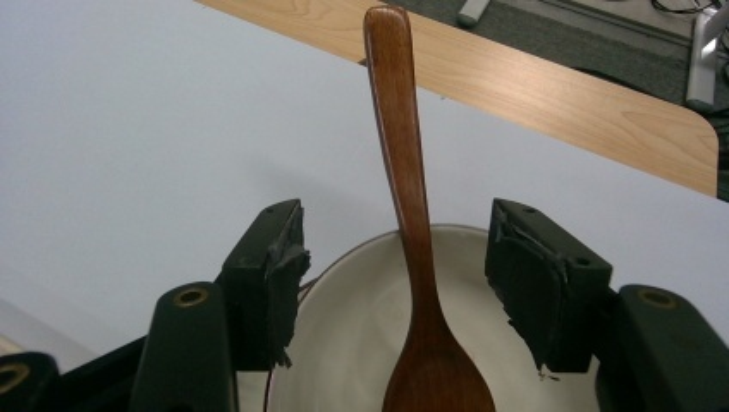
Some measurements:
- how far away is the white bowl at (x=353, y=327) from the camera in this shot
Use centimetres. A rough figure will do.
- 15 centimetres
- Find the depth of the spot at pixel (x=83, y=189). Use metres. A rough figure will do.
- 0.22 metres
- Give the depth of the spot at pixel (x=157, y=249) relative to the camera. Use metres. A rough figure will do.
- 0.20 metres
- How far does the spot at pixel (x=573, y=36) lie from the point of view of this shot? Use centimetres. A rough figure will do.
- 118 centimetres
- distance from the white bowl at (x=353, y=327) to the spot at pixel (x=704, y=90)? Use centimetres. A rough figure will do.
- 139 centimetres
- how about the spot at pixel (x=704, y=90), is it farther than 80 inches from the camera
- no
